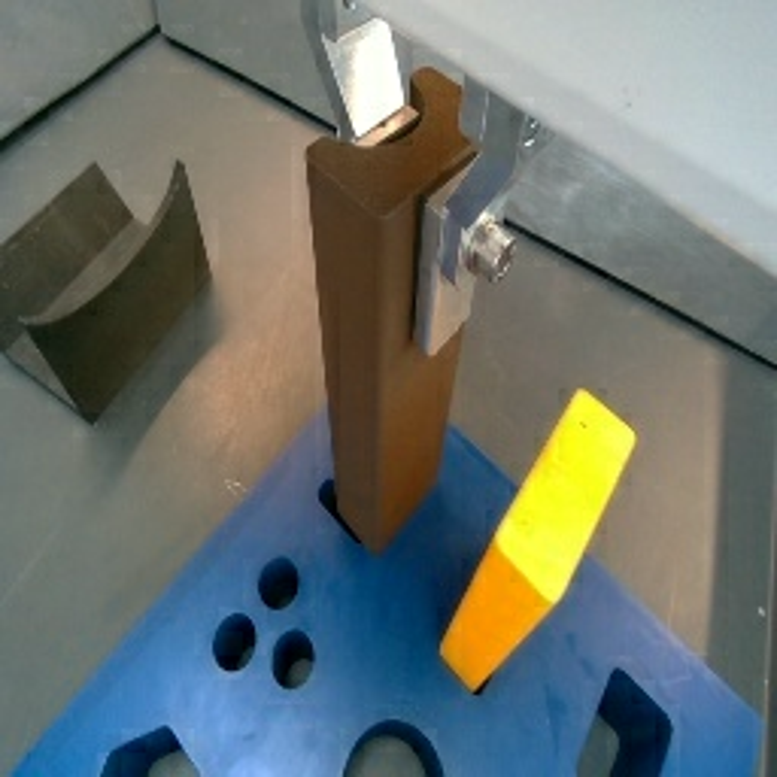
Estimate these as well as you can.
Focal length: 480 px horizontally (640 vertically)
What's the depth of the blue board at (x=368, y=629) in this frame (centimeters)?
Approx. 21.4 cm
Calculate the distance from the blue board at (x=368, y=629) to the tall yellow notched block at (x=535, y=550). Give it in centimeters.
Approx. 10.9 cm
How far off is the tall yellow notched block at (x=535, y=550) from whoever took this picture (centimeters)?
Approx. 12.8 cm
